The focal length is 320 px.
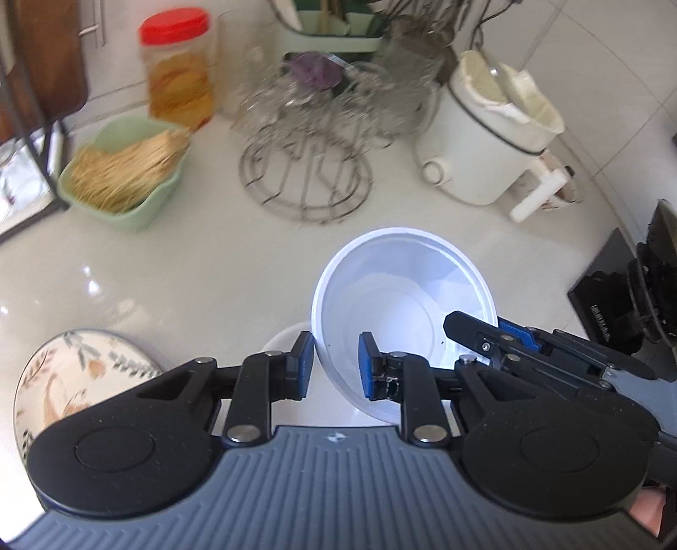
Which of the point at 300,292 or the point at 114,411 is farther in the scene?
the point at 300,292

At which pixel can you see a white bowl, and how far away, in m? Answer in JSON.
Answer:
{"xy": [402, 305], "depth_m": 0.205}

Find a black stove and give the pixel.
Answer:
(626, 305)

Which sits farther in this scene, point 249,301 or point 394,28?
point 394,28

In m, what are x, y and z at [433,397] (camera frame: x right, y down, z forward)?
(0.025, 0.034, 0.075)

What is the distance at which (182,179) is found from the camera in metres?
0.336

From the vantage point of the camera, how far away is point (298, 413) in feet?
0.851

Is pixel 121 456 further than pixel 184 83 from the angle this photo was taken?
No

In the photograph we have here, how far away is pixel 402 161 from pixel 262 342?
32.0 centimetres

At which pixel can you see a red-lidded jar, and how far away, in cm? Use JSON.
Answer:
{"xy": [178, 76], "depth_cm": 29.9}

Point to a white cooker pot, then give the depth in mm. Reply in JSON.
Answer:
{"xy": [491, 148], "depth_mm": 338}

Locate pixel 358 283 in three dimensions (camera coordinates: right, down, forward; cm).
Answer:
(1.3, 1.1, 19.5)

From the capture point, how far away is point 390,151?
446 mm

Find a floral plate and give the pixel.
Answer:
(64, 381)

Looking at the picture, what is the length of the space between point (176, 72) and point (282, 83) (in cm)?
14.7

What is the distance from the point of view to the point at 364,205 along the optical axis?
384 millimetres

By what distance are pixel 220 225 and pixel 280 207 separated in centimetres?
7.1

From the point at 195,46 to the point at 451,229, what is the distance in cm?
40.1

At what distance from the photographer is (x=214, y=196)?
33.6 cm

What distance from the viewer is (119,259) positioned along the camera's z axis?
0.275 metres

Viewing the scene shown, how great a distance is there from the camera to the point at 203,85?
33.6cm

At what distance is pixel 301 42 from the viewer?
323 mm
